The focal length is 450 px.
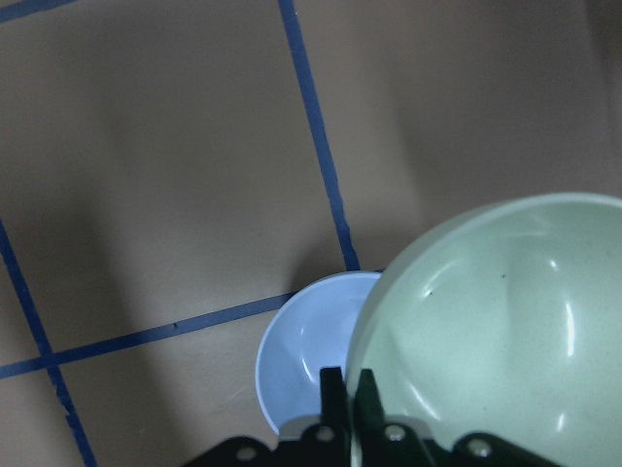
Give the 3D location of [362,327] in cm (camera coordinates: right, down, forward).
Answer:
(1.7, 3.2, 15.5)

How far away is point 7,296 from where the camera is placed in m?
0.335

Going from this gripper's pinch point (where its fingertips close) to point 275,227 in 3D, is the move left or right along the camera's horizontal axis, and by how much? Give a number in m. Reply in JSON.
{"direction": "left", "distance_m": 0.038}

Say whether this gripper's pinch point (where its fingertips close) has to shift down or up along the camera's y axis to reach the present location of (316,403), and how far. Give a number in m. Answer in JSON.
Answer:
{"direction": "down", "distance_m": 0.062}

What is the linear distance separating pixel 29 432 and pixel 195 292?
0.181 meters

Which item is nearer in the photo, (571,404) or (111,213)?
(571,404)

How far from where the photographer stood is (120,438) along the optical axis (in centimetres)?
35.5

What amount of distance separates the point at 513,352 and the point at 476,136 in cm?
16.8

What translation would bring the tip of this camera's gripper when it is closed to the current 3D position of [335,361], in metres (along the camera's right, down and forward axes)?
(0.005, 0.035, 0.166)

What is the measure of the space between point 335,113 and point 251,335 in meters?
0.172

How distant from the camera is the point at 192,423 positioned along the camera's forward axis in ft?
1.154

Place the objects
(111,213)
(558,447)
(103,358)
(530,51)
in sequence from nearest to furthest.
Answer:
(558,447), (530,51), (111,213), (103,358)

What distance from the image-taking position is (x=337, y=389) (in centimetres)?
14.1

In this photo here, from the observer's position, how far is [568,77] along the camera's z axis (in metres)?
0.301

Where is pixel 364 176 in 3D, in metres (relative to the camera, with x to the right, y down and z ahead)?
(0.036, -0.040, 0.315)

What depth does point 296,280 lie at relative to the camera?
0.329 metres

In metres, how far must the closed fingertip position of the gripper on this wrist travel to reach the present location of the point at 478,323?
0.066

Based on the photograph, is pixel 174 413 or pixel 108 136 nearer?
pixel 108 136

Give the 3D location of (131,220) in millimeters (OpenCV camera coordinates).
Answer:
(-129, -9, 323)

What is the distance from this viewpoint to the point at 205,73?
30.4cm

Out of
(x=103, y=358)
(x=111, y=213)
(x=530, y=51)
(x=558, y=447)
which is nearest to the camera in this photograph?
(x=558, y=447)

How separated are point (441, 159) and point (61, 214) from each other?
0.271 m

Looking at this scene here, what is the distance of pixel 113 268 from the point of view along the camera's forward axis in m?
0.329

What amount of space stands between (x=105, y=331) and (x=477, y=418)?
26.8 centimetres

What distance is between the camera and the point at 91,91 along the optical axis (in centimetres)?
30.7

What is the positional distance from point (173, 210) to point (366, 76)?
0.534 ft

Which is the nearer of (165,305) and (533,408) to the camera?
(533,408)
